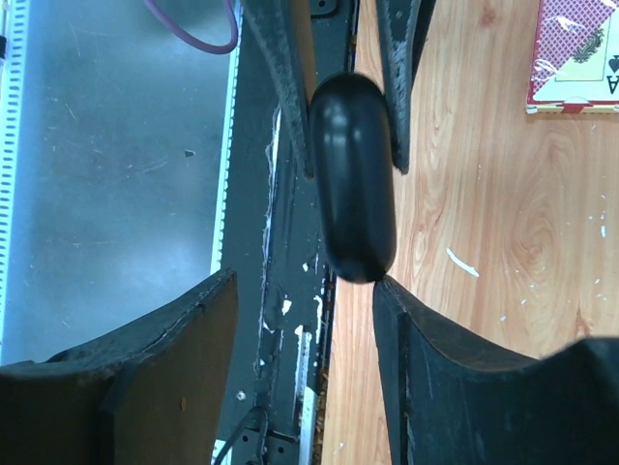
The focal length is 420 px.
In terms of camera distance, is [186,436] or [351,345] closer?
[186,436]

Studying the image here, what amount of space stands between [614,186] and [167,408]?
1.144 ft

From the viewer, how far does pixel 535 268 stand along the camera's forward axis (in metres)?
0.326

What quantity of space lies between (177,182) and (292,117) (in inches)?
14.42

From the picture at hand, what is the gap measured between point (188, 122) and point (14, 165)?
0.298m

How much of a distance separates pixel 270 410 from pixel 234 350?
0.069 meters

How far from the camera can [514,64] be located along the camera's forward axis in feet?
1.097

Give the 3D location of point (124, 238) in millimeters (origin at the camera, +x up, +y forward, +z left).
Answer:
(-7, 495, 218)

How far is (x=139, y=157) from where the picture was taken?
487mm

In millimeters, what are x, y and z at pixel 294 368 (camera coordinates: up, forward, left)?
(-133, 407, 14)

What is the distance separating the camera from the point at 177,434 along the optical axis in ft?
0.297

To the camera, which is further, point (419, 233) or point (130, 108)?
point (130, 108)

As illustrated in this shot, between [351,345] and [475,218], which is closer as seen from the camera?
[475,218]

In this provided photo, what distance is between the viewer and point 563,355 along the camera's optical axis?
3.9 cm

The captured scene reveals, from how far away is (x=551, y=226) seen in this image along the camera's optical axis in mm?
322

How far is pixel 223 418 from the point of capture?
431 millimetres

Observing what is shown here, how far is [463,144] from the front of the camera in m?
0.349

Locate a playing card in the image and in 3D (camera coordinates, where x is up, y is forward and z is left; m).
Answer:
(583, 53), at (0.132, 0.297, -0.203)
